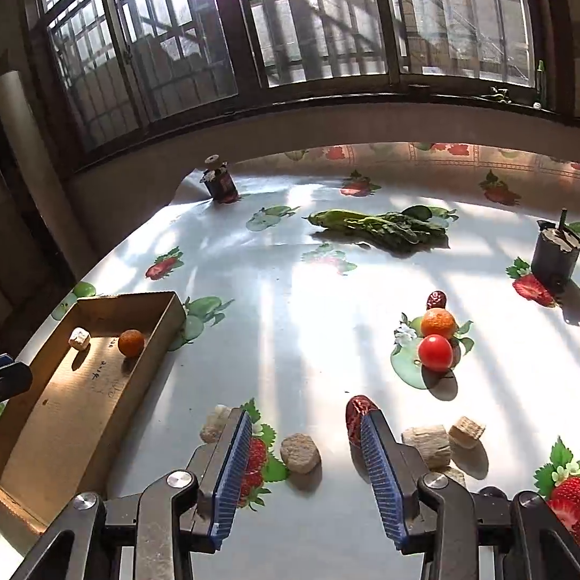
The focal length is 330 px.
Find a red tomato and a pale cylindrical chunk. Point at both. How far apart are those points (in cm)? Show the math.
Red tomato: at (435, 349), depth: about 25.2 cm
Pale cylindrical chunk: at (298, 451), depth: about 22.2 cm
Difference in the image plane: about 13.1 cm
Depth difference = 25.2 - 22.2 = 3.0 cm
Straight-line distance = sqrt(difference in the image plane^2 + depth difference^2) = sqrt(13.1^2 + 3.0^2) = 13.4 cm
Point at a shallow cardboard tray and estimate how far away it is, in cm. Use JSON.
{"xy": [52, 446], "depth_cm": 26.7}
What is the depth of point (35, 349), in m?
0.374
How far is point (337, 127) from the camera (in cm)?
104.8
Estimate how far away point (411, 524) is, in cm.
6.5
